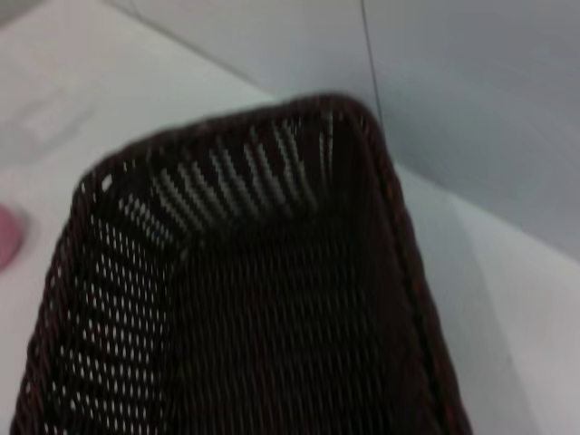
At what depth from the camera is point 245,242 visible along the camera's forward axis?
454 mm

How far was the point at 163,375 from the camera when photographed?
0.400 m

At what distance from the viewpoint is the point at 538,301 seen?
36.8 cm

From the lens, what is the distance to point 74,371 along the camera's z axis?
1.089 ft

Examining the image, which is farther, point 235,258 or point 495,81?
point 235,258

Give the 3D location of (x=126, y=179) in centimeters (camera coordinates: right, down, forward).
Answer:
(-12.2, -2.8, 39.6)

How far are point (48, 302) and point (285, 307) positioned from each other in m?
0.161

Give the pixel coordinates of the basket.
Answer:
[264,309]

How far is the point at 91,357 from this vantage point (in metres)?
0.348

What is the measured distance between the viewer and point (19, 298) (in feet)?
1.528

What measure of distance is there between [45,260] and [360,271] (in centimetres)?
27.8

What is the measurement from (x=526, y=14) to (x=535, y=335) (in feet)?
0.664

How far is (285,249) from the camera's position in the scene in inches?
17.32

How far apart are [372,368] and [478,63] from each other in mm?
201

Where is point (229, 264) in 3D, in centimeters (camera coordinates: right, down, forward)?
(-5.4, 3.7, 44.5)

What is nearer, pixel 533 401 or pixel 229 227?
pixel 533 401

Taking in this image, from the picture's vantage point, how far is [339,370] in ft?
1.219
